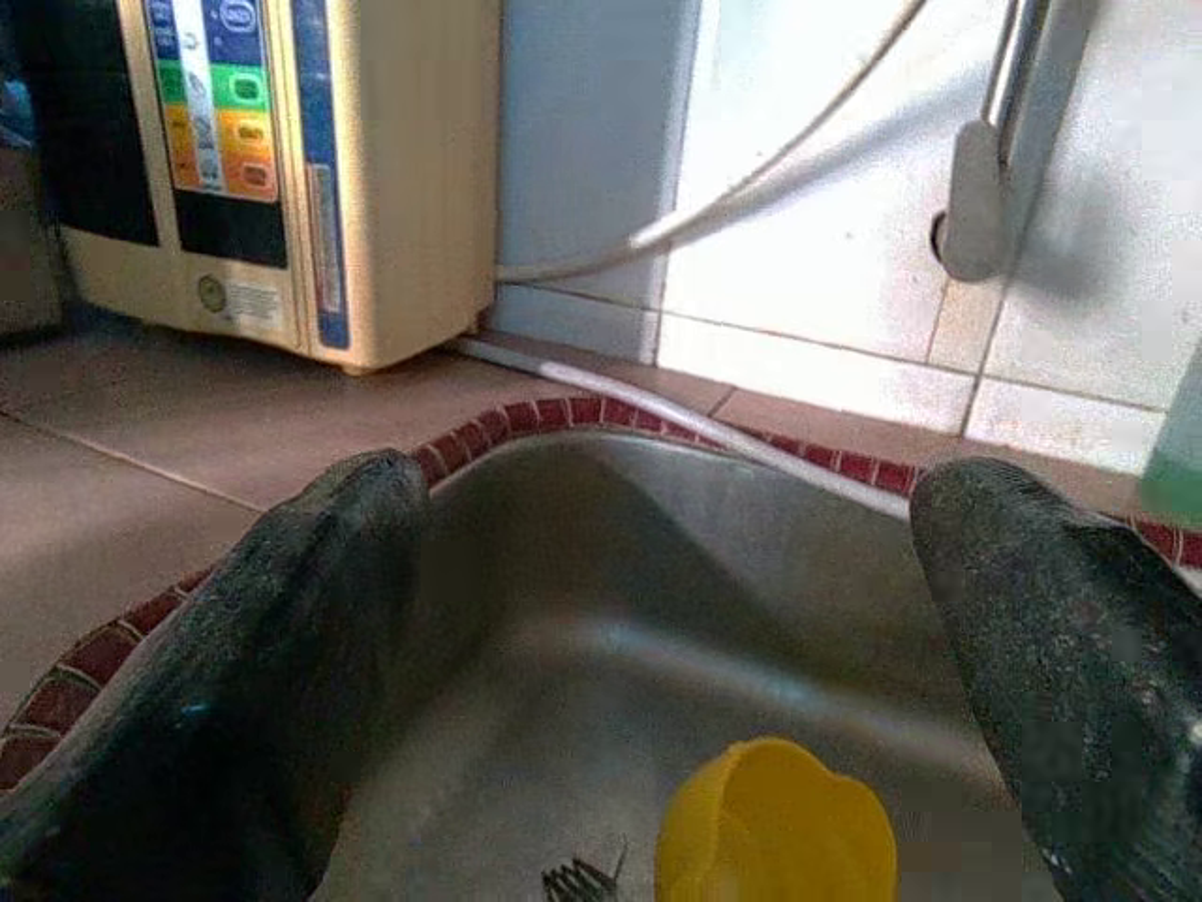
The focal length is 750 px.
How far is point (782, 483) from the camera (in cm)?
39.2
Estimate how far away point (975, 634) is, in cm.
8.3
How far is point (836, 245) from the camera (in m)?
0.428
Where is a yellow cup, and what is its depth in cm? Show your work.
Location: (761, 825)
Opposite edges: (663, 820), (887, 820)
Size in the image = 887 - 663 = 224 px
Actual size: about 9.5 cm
Distance from the camera = focal length * actual size / size in the image = 750 * 9.5 / 224 = 31.8 cm
